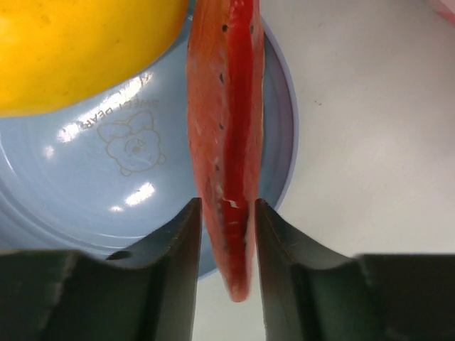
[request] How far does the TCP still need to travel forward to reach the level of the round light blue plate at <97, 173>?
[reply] 0.9 in.
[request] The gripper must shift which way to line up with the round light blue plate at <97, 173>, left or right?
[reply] Left.
